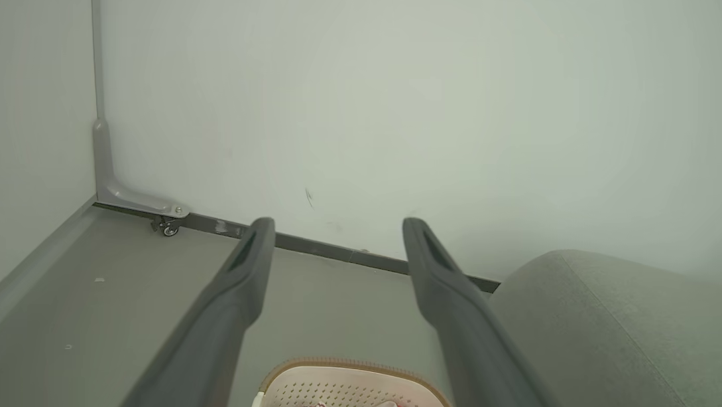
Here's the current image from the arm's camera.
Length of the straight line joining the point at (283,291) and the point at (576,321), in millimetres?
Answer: They're about 597 millimetres apart.
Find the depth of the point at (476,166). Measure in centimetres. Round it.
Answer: That's 82 centimetres.
